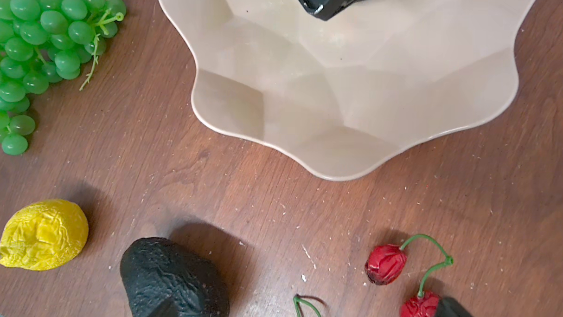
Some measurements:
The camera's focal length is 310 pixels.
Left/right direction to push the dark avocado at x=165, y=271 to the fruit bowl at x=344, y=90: right.
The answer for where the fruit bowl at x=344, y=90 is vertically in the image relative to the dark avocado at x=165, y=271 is up.
